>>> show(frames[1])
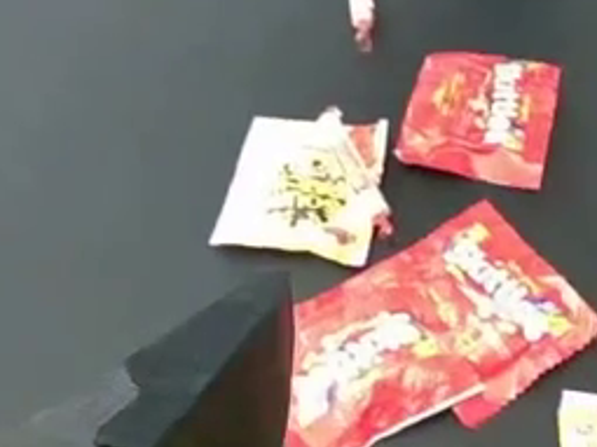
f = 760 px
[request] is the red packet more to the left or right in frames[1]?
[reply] right
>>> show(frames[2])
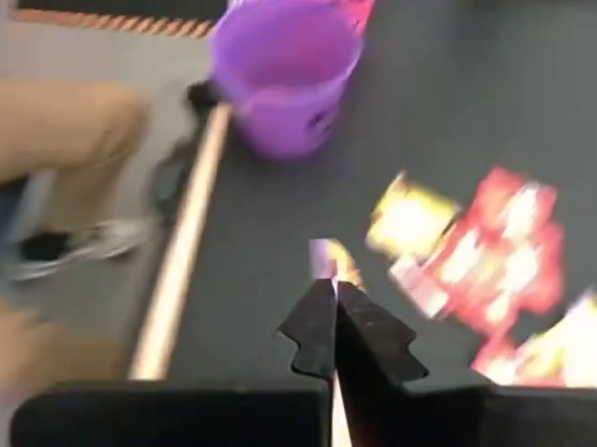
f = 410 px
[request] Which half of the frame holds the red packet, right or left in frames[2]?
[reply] right
